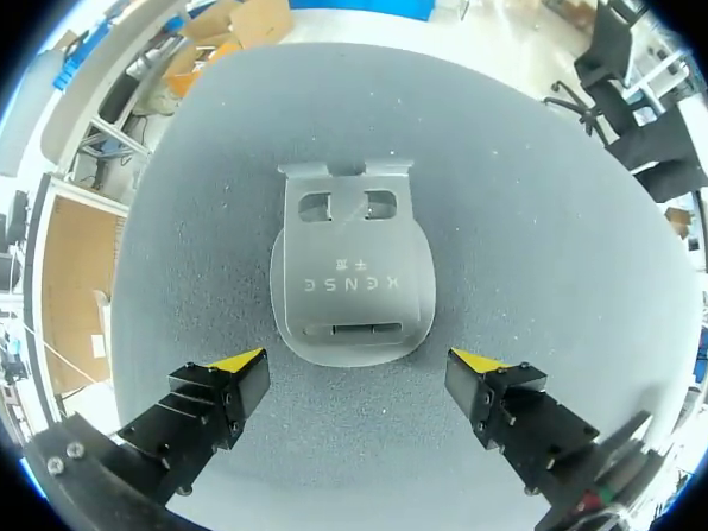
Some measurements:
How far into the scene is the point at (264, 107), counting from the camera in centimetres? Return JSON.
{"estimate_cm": 14}

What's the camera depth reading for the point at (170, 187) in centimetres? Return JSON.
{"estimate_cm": 14}

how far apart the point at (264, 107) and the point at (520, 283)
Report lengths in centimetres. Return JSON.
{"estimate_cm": 20}

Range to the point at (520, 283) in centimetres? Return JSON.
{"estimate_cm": 13}

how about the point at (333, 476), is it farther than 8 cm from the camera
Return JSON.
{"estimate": true}

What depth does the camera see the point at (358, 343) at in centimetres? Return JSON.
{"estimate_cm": 12}

